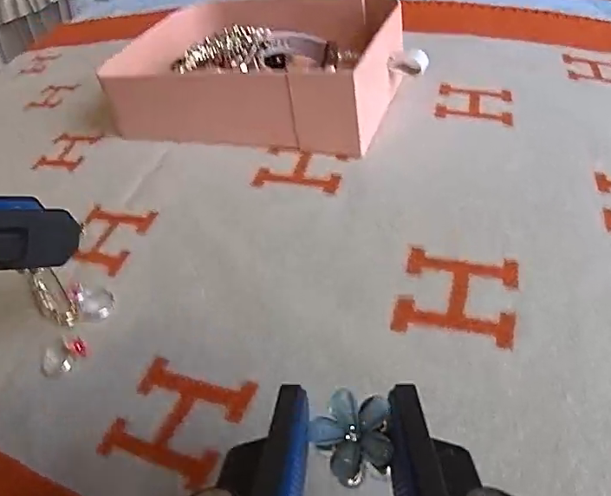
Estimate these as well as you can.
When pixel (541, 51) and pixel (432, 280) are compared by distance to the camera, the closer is pixel (432, 280).
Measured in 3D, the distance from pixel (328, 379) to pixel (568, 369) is 8.5 cm.
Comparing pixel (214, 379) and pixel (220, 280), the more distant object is pixel (220, 280).
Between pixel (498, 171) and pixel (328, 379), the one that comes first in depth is pixel (328, 379).
